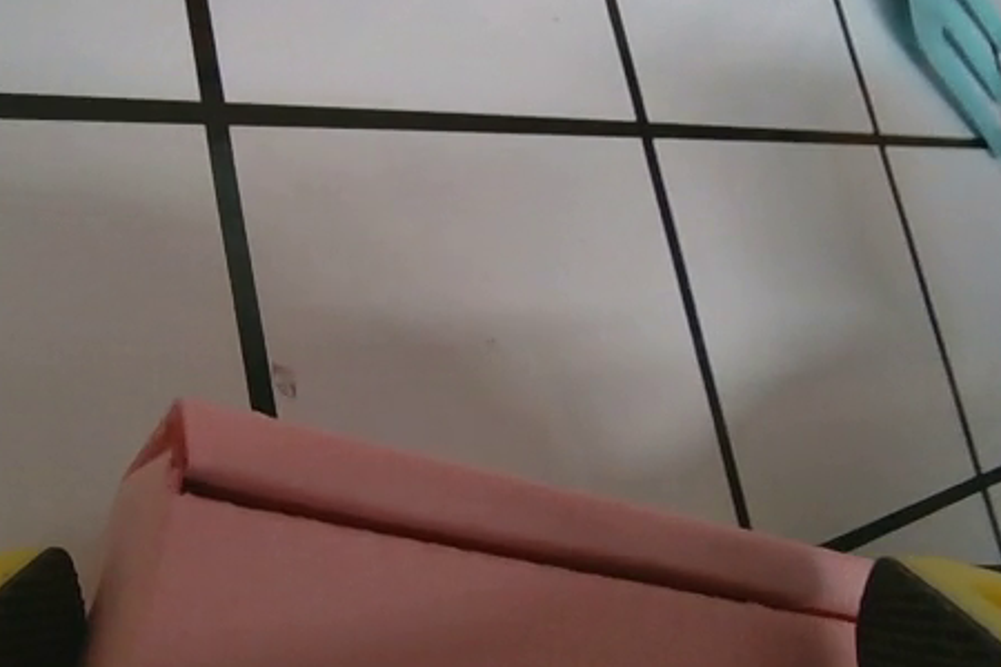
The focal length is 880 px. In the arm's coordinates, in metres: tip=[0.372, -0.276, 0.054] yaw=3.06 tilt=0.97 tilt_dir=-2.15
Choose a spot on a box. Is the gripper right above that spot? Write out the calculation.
Box: pixel (488, 550)
Where the gripper would land: (473, 596)
Error right in the picture ≈ -0.006 m
Error up in the picture ≈ 0.004 m
Picture right, in the arm's axes = (cos(yaw), sin(yaw)) = (cos(3.06), sin(3.06)) = (-0.997, 0.082)
Picture up, in the arm's axes = (-sin(yaw), cos(yaw)) = (-0.082, -0.997)
Move = error right × picture right + error up × picture up = -0.006 × (-0.997, 0.082) + 0.004 × (-0.082, -0.997) = (0.006, -0.004) m
Target = tip + move = (0.372, -0.276) + (0.006, -0.004) = (0.378, -0.280) m
Length of the move = √(0.006² + (-0.004)²) = 0.007 m
Lined up (within 0.02 m)? 0.007 < 0.02, so yes
